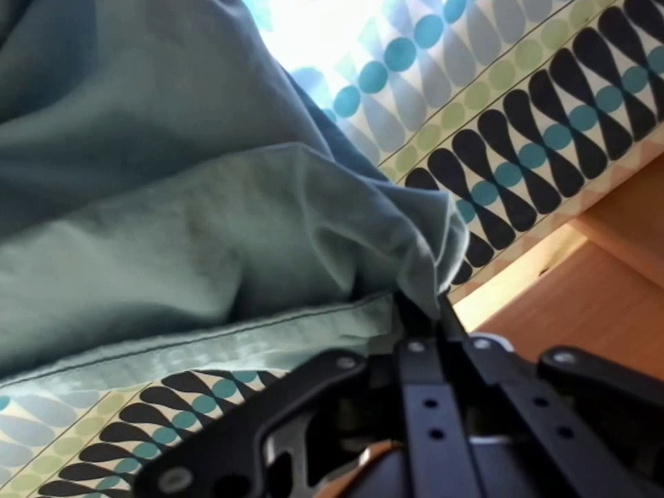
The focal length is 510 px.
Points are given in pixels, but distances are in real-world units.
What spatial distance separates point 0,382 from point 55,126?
0.104m

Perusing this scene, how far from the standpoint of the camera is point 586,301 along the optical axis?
1.167 feet

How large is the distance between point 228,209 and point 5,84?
4.06 inches

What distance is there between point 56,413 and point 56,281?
6.42 inches

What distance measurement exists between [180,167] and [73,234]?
4.4cm

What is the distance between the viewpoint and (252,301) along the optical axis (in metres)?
0.185

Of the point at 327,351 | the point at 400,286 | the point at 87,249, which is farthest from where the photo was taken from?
the point at 87,249

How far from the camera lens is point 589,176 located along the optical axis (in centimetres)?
34.9

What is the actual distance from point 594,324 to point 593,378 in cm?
26.2

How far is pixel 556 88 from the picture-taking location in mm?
320

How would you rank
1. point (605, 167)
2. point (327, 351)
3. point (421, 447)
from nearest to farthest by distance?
point (421, 447)
point (327, 351)
point (605, 167)

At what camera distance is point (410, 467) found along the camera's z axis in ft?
0.254

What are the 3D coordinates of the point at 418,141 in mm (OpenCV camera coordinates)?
(53, -66, 311)

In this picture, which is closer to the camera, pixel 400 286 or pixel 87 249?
pixel 400 286

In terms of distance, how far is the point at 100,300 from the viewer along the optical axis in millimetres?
190

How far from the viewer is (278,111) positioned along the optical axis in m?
0.181

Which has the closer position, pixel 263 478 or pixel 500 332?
pixel 263 478

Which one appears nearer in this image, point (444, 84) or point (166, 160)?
point (166, 160)

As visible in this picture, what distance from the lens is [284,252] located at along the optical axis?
0.582 feet

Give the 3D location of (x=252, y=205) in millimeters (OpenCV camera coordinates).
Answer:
(-27, -15, 176)

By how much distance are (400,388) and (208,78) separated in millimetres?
134

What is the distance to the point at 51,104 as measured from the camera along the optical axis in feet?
0.647

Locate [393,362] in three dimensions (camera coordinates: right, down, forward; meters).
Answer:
(0.015, 0.028, 0.125)
